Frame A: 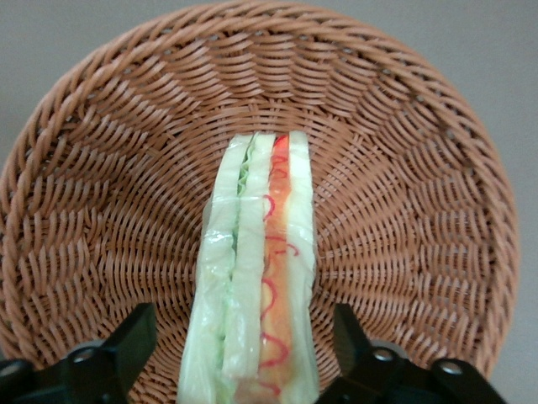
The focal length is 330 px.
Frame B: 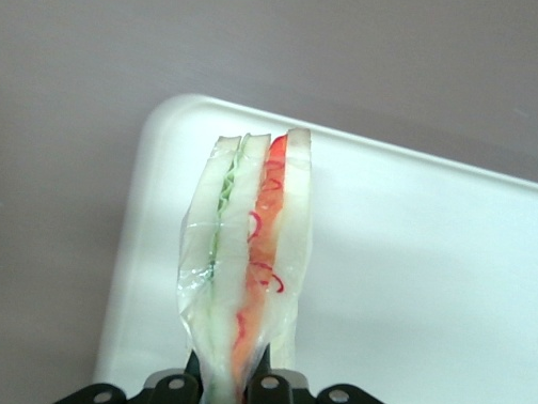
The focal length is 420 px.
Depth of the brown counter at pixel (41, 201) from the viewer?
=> approximately 27.0 cm
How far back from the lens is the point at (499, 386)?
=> approximately 30.6 cm
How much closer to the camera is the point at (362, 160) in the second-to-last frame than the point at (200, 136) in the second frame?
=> 6.0 cm
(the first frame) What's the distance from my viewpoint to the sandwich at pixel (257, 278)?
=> approximately 13.1 cm
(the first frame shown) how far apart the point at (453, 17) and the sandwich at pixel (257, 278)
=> approximately 21.2 cm
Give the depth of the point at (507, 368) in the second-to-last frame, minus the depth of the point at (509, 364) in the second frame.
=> -5.7 cm
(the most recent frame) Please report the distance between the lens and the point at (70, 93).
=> approximately 26.5 cm
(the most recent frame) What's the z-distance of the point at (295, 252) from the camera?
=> approximately 14.5 cm
